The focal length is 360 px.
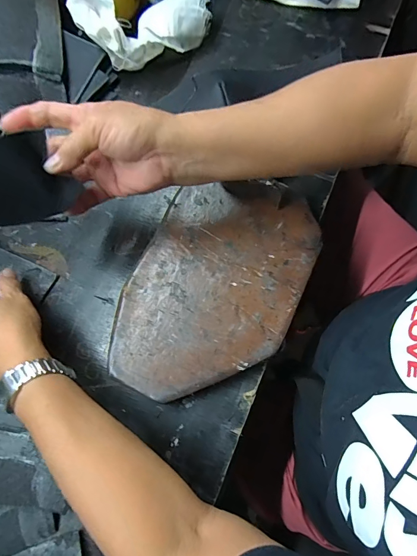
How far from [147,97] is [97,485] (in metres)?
0.455

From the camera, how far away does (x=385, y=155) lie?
33.3 cm

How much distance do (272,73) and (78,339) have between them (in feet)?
1.287

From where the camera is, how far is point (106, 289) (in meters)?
0.417

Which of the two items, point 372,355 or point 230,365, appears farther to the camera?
point 230,365

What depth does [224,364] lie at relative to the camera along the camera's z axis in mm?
353

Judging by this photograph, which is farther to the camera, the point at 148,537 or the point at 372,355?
the point at 372,355

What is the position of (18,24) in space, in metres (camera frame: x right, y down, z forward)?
(-0.207, -0.274, 0.474)

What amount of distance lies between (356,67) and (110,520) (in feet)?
1.303

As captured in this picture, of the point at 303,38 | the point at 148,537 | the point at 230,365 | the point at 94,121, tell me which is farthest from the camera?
the point at 303,38

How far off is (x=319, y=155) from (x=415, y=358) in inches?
7.64

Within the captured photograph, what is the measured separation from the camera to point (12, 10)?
47.6 cm

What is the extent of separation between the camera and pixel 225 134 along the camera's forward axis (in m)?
0.323

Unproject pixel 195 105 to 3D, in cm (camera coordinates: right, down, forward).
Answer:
(-1.0, -18.7, 44.3)

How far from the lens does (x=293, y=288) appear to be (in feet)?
1.220

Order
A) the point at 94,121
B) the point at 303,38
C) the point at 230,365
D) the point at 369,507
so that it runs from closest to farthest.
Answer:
the point at 369,507 < the point at 94,121 < the point at 230,365 < the point at 303,38

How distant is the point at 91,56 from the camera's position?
0.494m

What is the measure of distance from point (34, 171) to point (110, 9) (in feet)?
0.856

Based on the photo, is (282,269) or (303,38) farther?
(303,38)

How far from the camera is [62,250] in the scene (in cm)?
44.2

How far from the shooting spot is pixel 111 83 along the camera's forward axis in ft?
1.651

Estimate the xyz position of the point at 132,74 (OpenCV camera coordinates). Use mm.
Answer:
(-90, -247, 509)

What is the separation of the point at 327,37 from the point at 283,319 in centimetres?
38.4
